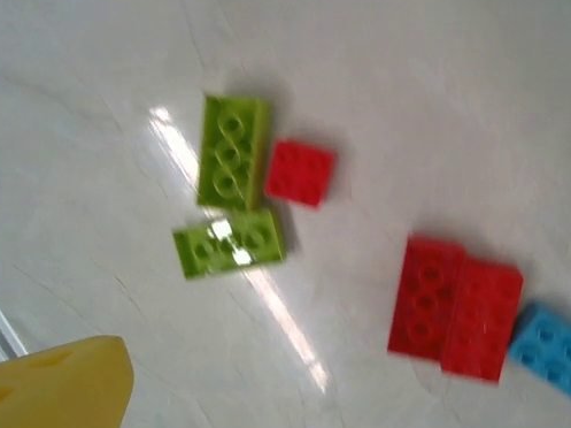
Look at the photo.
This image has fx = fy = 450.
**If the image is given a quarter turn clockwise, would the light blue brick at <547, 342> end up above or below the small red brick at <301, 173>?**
below

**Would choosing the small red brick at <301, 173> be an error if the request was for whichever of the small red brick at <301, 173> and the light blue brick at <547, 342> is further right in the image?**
yes

